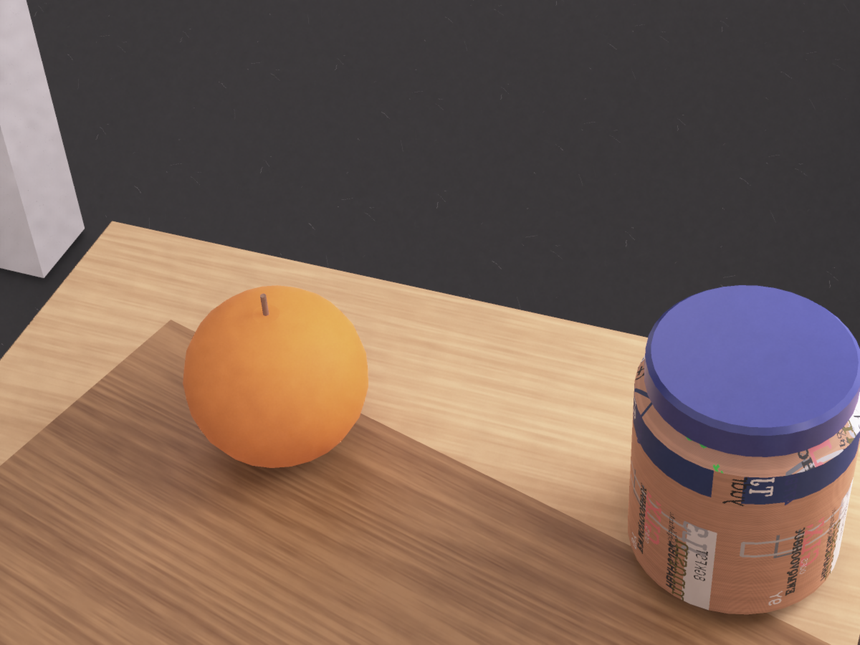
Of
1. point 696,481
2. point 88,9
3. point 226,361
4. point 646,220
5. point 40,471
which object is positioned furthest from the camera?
point 88,9

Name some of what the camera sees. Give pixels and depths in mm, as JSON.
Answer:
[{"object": "jar", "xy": [743, 448], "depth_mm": 566}]

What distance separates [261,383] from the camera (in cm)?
65.1

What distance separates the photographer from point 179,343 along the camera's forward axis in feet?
2.497

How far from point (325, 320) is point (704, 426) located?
0.583ft

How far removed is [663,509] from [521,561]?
7.6 centimetres

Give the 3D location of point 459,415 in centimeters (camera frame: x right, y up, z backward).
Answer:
(1.3, -4.1, -71.8)

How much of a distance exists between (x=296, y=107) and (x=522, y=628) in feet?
6.147

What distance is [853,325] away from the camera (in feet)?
6.650

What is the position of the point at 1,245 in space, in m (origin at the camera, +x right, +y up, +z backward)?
(-0.572, 0.103, -2.156)

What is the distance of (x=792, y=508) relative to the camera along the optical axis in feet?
1.914

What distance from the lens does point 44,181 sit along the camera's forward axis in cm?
211.9

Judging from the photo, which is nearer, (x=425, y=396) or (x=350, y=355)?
(x=350, y=355)

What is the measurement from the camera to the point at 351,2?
264.4cm

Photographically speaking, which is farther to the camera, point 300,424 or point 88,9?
point 88,9

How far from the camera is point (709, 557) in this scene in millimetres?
605

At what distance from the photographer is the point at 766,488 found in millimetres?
573

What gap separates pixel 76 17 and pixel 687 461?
225.1 centimetres
